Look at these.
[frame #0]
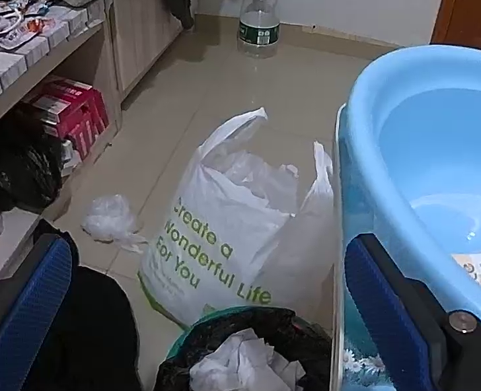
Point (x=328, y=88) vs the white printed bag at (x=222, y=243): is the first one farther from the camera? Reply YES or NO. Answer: YES
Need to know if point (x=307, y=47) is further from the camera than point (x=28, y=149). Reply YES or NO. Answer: YES
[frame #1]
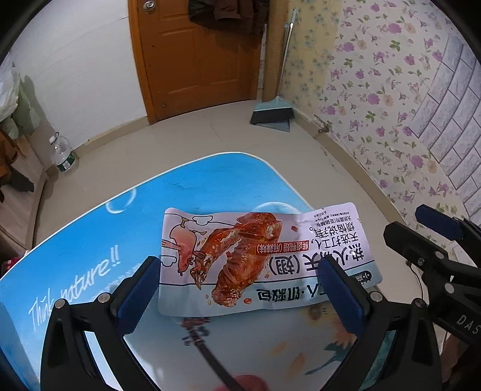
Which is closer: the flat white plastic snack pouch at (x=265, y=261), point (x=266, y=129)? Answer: the flat white plastic snack pouch at (x=265, y=261)
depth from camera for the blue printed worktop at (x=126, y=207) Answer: roughly 14.5 cm
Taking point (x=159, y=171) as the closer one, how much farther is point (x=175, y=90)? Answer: roughly 15.3 cm
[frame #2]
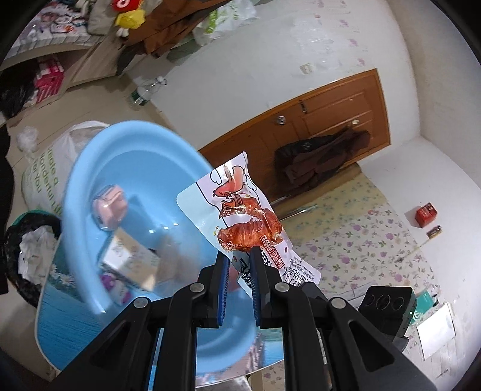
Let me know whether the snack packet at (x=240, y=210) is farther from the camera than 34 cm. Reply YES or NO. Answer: NO
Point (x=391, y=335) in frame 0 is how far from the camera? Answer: roughly 8.8 cm
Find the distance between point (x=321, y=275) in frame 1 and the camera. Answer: roughly 10.0 cm
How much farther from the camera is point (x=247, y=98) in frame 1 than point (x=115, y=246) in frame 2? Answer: 127.1 cm
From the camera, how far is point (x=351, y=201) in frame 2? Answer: roughly 157.5 cm
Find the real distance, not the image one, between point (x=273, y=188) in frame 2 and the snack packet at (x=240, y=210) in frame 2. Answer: roughly 182.2 cm
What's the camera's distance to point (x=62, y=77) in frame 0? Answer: roughly 93.9 cm
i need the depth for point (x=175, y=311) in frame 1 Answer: roughly 9.9 cm
